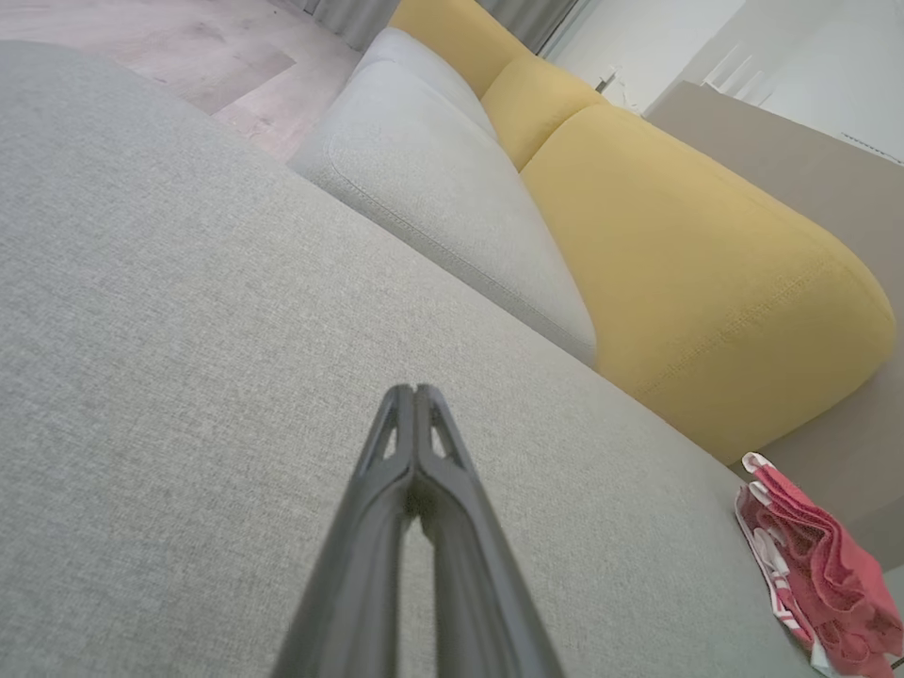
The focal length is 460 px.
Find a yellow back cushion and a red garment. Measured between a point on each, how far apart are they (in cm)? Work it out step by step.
Yellow back cushion: at (738, 307), depth ~ 65.8 cm
Red garment: at (835, 577), depth ~ 37.2 cm
Offset in the image plane ~ 28.6 cm
Depth offset = 65.8 - 37.2 = 28.6 cm
Distance = sqrt(offset in the image plane**2 + depth offset**2) = sqrt(28.6**2 + 28.6**2) = 40.4 cm
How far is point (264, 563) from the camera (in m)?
0.17
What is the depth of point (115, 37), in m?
1.19
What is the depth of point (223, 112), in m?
1.28
